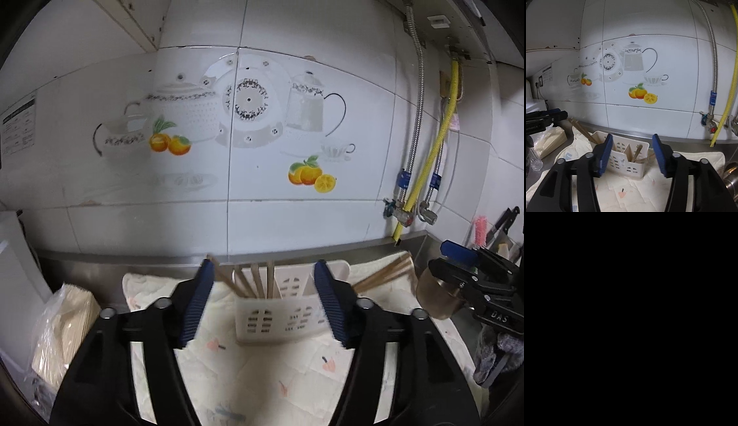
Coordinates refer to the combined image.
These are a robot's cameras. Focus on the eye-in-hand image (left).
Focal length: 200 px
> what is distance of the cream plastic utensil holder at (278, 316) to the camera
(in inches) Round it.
11 inches.
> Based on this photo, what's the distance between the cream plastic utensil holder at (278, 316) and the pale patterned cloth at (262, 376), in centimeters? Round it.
12 centimeters.
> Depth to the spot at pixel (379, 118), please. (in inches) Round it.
13 inches.
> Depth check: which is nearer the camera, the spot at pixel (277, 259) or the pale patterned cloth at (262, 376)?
The pale patterned cloth at (262, 376).
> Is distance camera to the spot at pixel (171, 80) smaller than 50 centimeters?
Yes.
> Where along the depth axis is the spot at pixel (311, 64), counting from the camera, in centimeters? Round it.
26 centimeters.
